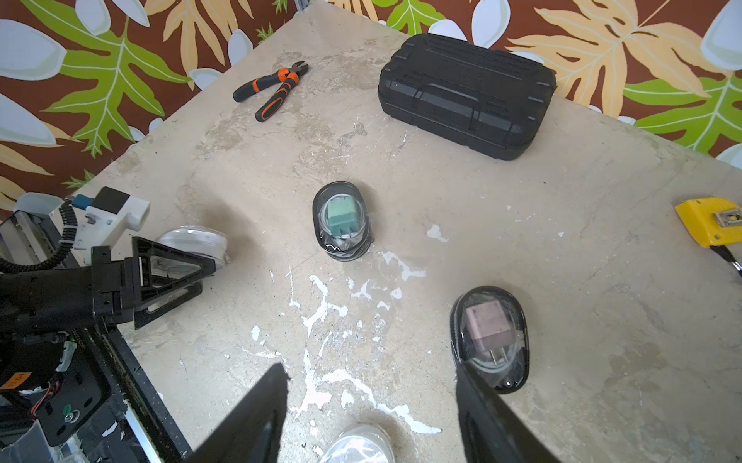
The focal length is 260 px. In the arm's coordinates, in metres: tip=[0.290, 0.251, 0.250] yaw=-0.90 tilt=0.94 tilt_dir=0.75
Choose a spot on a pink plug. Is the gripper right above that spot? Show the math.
Pink plug: at (487, 340)
Spot straight below the gripper: (391, 376)
Gap right in the image ~ 0.106 m
Gap up in the image ~ 0.034 m
Image right, in the arm's axes = (cos(yaw), sin(yaw)) = (cos(-0.90), sin(-0.90)) = (0.622, -0.783)
Image up, in the arm's axes = (-sin(yaw), cos(yaw)) = (0.783, 0.622)
Move = gap right * image right + gap up * image up = 0.106 * (0.622, -0.783) + 0.034 * (0.783, 0.622) = (0.093, -0.062) m
Target = tip + move = (0.290, 0.251) + (0.093, -0.062) = (0.383, 0.189) m
Distance to move = sqrt(0.093**2 + (-0.062)**2) = 0.112 m
Lined up (within 0.02 m)? 0.112 >= 0.02, so no
